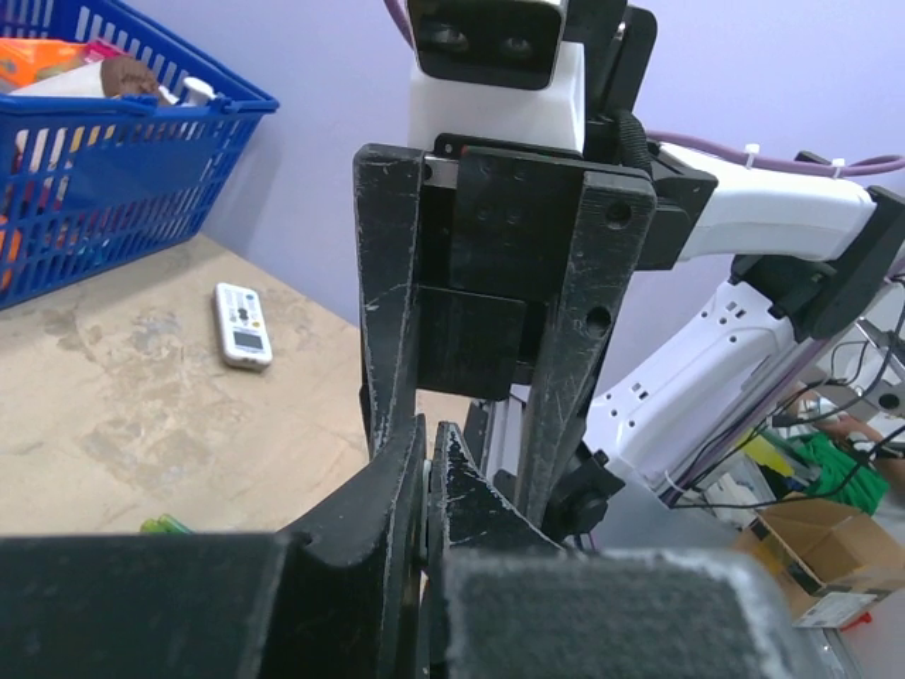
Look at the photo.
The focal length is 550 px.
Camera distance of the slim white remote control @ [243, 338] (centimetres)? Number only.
57.8
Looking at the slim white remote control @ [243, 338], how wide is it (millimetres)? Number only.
50
